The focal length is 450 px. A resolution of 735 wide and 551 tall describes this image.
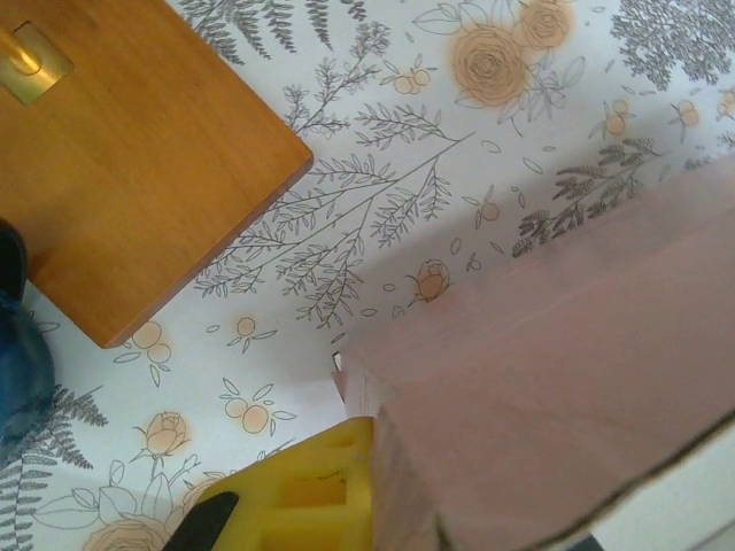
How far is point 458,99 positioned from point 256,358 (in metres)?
0.16

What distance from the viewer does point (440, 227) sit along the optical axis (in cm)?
22.4

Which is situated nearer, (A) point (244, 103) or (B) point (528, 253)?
(A) point (244, 103)

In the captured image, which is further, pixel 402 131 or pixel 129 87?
pixel 402 131

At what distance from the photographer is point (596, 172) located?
0.24m

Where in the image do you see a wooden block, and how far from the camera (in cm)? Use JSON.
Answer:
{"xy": [126, 149], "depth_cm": 18.5}

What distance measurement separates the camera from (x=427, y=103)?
8.91 inches

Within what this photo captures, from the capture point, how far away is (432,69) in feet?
0.75

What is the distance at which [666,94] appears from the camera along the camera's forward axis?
0.25 metres

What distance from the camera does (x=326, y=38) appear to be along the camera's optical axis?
0.721 ft

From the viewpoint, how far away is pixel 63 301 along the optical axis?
177 mm

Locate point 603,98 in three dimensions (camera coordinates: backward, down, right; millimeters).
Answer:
(-243, -98, 127)

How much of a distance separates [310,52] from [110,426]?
19.6 cm

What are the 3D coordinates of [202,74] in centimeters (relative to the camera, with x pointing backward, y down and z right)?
(-19.2, -8.7, -7.3)

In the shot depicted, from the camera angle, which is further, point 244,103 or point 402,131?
point 402,131

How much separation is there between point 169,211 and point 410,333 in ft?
0.39

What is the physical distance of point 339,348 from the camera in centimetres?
21.3

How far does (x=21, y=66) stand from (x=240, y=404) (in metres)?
0.17
